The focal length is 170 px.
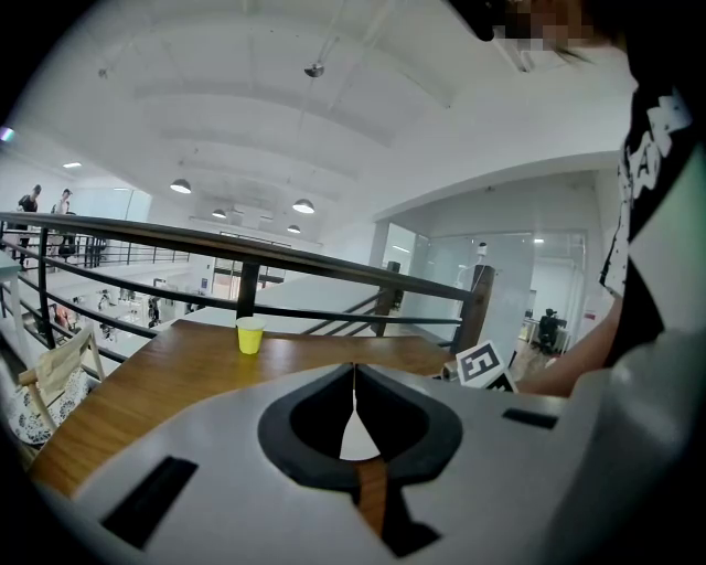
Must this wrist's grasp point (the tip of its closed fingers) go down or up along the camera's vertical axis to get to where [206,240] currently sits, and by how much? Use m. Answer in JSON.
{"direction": "up", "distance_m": 0.191}

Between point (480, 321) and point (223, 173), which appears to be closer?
point (480, 321)

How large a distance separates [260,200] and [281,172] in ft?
4.40

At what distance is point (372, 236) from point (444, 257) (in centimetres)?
183.8

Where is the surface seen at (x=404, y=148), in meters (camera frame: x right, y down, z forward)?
(0.892, -2.276, 2.328)

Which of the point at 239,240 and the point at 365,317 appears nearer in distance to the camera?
the point at 239,240

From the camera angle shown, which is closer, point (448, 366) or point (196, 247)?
point (448, 366)

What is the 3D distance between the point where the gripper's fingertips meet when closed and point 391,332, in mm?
2943

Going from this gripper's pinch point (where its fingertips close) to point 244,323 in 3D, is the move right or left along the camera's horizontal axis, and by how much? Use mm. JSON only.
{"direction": "left", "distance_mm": 270}

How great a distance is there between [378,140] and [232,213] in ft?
15.94

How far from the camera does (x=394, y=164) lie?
2.56 metres

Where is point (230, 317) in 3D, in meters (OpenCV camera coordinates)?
(-0.959, 0.277, 1.138)

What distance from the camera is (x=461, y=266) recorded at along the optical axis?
127.32 inches

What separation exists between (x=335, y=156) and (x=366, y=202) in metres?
1.24

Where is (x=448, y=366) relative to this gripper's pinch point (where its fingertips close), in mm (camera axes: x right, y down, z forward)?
(141, 78, 112)

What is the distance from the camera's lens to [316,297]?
210.6 centimetres

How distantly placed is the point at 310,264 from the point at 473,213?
144.71 inches

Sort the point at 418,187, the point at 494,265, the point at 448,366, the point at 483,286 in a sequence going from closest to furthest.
the point at 448,366 < the point at 483,286 < the point at 418,187 < the point at 494,265

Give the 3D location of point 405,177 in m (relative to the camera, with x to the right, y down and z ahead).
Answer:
(0.842, -1.653, 2.310)

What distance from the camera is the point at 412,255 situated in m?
4.01

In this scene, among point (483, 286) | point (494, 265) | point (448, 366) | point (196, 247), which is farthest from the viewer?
point (494, 265)

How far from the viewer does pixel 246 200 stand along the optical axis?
4.43 metres

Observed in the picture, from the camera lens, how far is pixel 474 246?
2988 mm

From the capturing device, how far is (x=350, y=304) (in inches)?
94.41

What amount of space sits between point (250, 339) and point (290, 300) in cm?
162.8

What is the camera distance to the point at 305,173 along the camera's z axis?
12.051ft

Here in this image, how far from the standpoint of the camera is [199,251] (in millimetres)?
441
